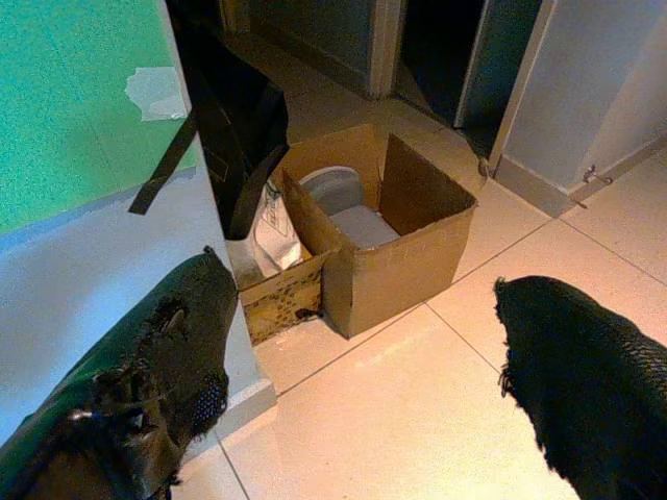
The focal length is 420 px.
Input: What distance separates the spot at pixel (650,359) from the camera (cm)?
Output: 6.4
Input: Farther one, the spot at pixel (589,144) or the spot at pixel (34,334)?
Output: spot at pixel (589,144)
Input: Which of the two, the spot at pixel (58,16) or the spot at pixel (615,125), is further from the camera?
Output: spot at pixel (615,125)
